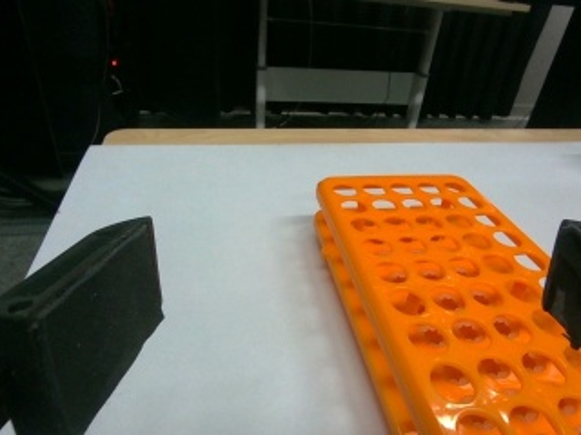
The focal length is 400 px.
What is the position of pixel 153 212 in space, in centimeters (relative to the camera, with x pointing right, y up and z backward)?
(-11.2, 0.4, -33.0)

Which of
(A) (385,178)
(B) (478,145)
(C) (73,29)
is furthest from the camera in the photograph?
(C) (73,29)

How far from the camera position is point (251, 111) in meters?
2.225

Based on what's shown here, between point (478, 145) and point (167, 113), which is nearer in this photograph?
point (478, 145)

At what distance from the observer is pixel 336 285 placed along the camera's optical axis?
25.0 centimetres

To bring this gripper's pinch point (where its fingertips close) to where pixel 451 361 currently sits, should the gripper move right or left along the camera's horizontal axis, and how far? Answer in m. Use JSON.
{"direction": "right", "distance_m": 0.053}

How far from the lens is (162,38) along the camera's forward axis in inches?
67.35

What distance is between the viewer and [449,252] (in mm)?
230

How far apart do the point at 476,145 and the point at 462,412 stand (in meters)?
0.435

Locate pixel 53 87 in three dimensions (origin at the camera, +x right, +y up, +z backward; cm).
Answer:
(-72.7, 40.0, -125.3)

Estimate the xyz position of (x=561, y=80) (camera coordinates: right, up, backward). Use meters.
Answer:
(0.992, 0.501, -1.373)

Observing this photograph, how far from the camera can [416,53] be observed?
2.040m

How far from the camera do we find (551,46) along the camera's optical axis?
2344 mm

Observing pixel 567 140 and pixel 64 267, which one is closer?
pixel 64 267

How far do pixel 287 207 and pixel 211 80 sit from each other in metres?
1.426

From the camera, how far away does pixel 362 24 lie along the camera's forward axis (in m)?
1.887

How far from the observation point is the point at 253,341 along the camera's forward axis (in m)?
0.229

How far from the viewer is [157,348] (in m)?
0.221

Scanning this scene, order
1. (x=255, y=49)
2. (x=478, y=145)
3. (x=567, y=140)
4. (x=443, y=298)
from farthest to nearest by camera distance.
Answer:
1. (x=255, y=49)
2. (x=567, y=140)
3. (x=478, y=145)
4. (x=443, y=298)

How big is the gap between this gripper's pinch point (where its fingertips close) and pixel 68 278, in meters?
0.070

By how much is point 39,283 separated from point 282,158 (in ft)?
1.230

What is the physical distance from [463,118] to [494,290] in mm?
2575

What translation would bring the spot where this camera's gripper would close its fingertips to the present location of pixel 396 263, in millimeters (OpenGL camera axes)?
(43, -18, -106)

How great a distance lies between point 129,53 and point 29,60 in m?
0.756

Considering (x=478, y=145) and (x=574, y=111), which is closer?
(x=478, y=145)

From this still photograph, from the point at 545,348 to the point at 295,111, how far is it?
218.9cm

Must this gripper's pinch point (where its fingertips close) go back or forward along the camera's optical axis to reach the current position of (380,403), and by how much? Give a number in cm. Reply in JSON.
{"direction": "forward", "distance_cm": 7.4}
